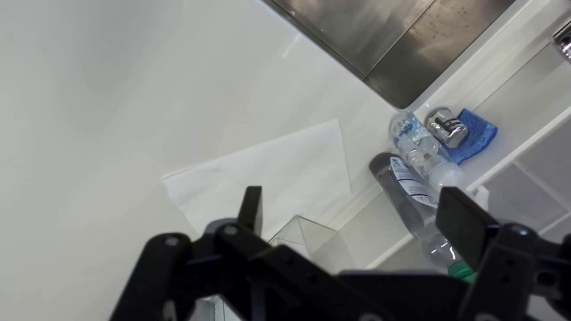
Operator: Estimate the camera's range to the blue sponge at (482, 131).
Robot: 49.0 centimetres, roughly.
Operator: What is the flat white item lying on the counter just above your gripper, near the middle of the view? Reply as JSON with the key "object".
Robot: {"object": "paper napkin"}
Operator: Which is farther out, pixel (305, 293) or the small chrome fitting at (446, 127)?
Robot: The small chrome fitting at (446, 127) is the more distant one.
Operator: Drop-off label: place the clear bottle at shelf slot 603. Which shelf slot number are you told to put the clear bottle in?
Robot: Slot 603
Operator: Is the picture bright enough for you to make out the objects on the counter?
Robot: Yes, the scene is bright enough to make out the objects clearly.
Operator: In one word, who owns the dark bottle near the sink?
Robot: Unknown
